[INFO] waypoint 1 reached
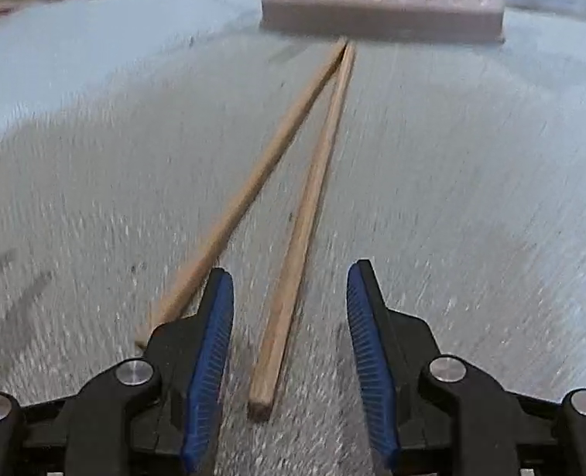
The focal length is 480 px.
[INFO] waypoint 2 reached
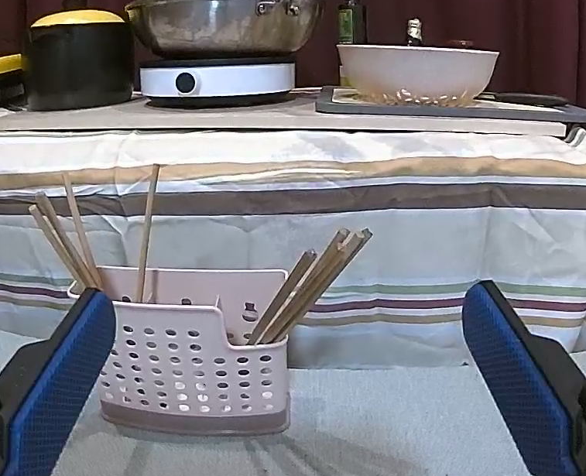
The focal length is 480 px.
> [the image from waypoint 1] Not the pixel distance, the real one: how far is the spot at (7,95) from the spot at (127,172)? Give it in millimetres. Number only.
172
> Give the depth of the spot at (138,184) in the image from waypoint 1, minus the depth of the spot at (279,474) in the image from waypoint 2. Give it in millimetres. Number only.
-182
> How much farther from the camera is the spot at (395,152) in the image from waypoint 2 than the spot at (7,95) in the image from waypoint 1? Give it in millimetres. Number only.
252
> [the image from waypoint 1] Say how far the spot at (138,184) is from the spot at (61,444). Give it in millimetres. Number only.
146
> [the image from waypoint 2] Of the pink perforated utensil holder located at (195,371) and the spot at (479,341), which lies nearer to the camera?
spot at (479,341)
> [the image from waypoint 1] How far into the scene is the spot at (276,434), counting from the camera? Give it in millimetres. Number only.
117
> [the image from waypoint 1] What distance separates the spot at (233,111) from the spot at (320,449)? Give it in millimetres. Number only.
178
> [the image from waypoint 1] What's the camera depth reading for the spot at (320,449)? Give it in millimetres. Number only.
113
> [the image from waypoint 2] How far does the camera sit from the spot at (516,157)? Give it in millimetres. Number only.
516
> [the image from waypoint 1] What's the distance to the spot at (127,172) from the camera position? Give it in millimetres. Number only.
206
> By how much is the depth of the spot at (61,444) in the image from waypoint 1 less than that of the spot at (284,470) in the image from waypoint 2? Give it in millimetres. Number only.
316
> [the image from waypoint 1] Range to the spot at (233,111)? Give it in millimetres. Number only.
239
